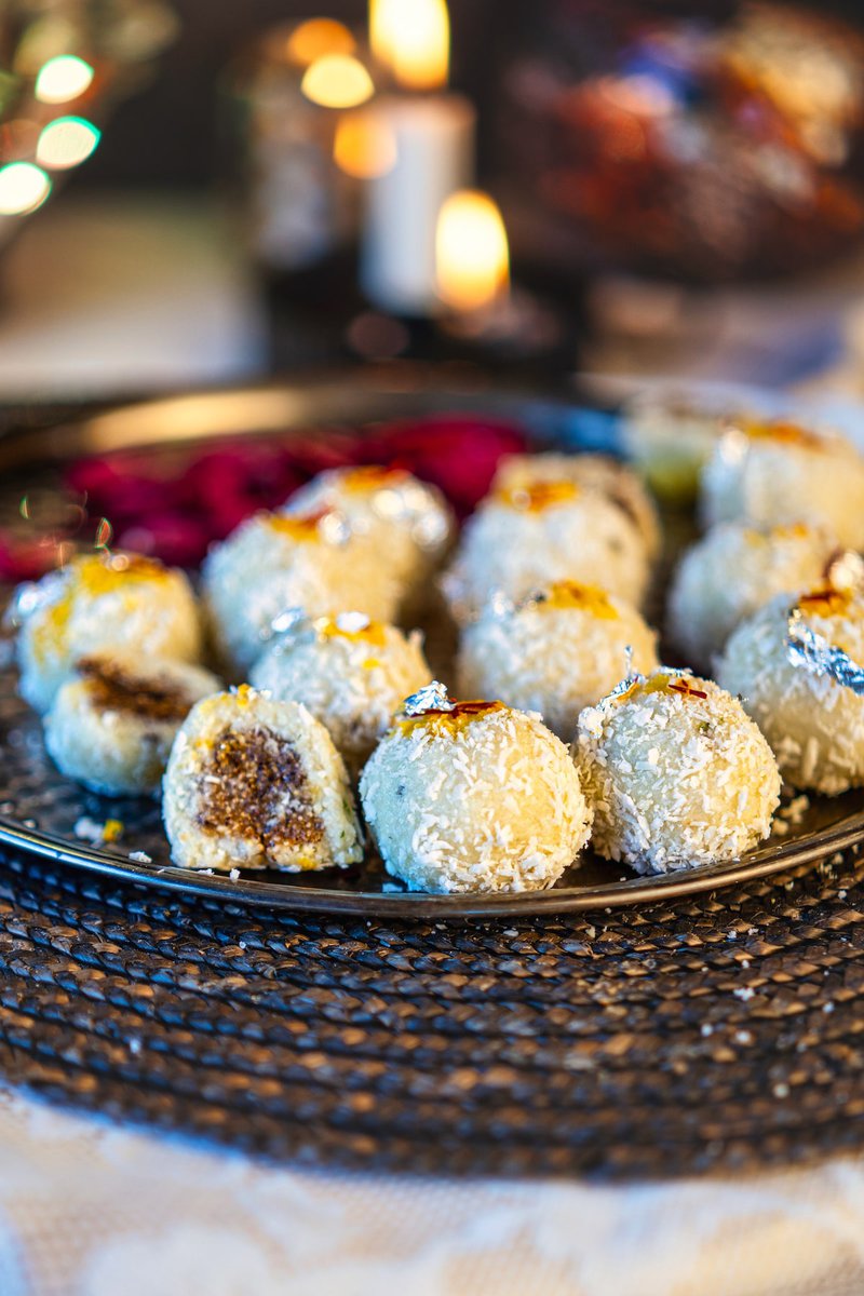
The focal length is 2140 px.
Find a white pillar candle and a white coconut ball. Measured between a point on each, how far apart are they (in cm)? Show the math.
White pillar candle: pixel (414, 197), depth: about 63.7 cm
White coconut ball: pixel (474, 801), depth: about 32.6 cm
Difference across the image: about 15.8 cm
Depth difference = 63.7 - 32.6 = 31.1 cm
Total distance = sqrt(difference across the image^2 + depth difference^2) = sqrt(15.8^2 + 31.1^2) = 34.9 cm
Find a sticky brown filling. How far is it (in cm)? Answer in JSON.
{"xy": [258, 791], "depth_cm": 33.9}
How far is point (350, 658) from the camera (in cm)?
35.6
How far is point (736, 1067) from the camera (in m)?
0.307
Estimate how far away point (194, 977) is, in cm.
32.3
